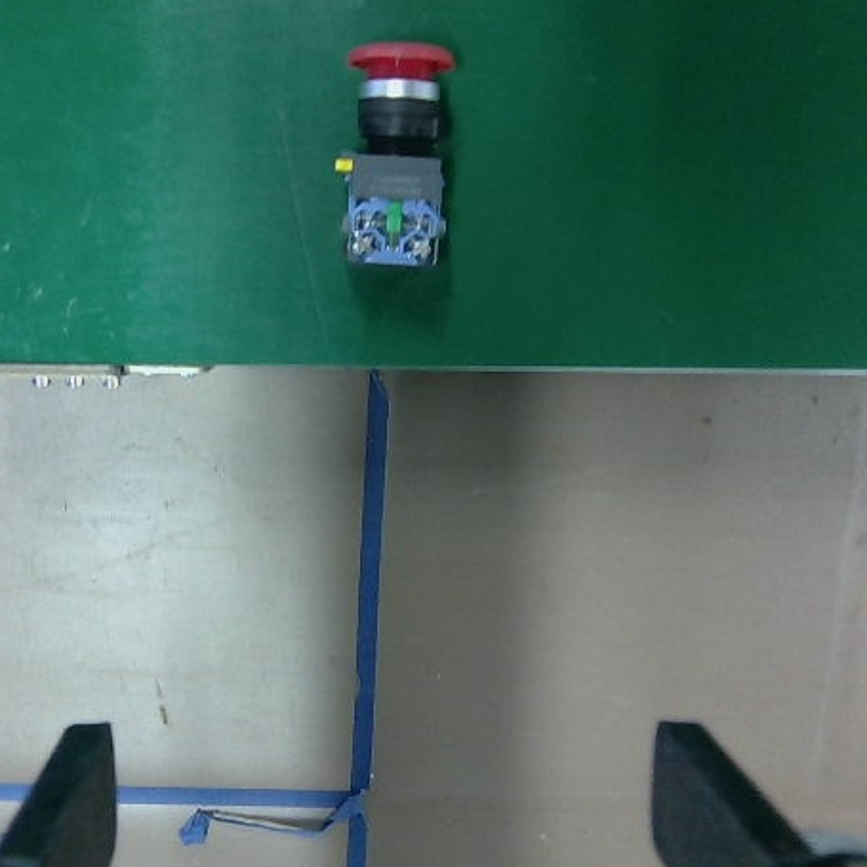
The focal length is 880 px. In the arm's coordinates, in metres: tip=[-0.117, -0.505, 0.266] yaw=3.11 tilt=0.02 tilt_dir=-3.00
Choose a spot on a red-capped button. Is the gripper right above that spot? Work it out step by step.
Red-capped button: pixel (383, 58)
Spot straight below the gripper: (341, 479)
Error right in the image ~ 0.017 m
Error up in the image ~ 0.174 m
Image right, in the arm's axes = (cos(yaw), sin(yaw)) = (cos(3.11), sin(3.11)) = (-1.000, 0.032)
Image up, in the arm's axes = (-sin(yaw), cos(yaw)) = (-0.032, -1.000)
Move = error right * image right + error up * image up = 0.017 * (-1.000, 0.032) + 0.174 * (-0.032, -1.000) = (-0.023, -0.173) m
Goal = tip + move = (-0.117, -0.505) + (-0.023, -0.173) = (-0.140, -0.678) m
Length of the move = sqrt((-0.023)**2 + (-0.173)**2) = 0.175 m
Lined up (within 0.02 m)? 0.175 >= 0.02, so no
